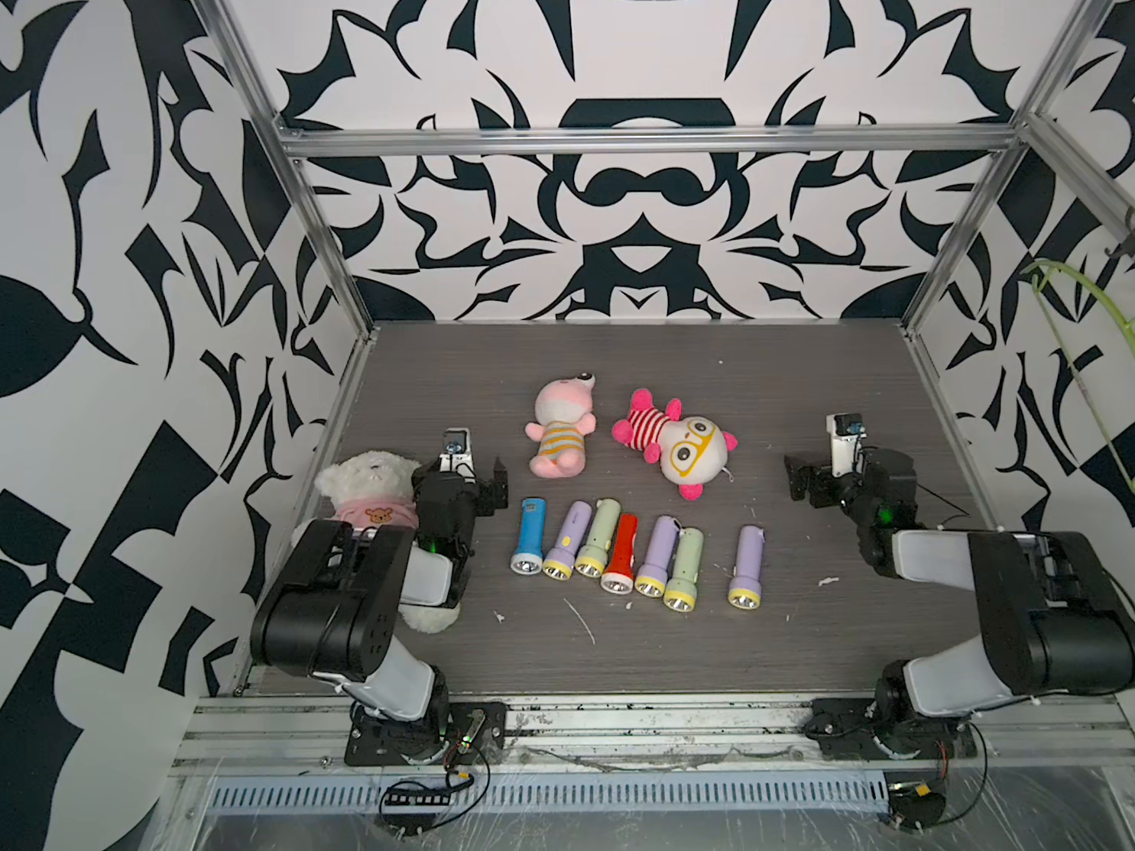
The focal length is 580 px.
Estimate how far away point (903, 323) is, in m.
1.269
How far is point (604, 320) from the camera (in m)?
1.268
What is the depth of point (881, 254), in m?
1.142
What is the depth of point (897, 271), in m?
1.174
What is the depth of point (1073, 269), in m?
0.822
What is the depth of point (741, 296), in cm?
122.6
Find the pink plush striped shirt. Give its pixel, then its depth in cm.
(566, 414), 99.5 cm
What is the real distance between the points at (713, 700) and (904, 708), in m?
0.239
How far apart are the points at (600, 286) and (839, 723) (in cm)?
85.1
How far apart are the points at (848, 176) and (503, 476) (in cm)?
78.2
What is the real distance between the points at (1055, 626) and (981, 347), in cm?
71.6
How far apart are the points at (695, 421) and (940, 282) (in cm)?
60.9
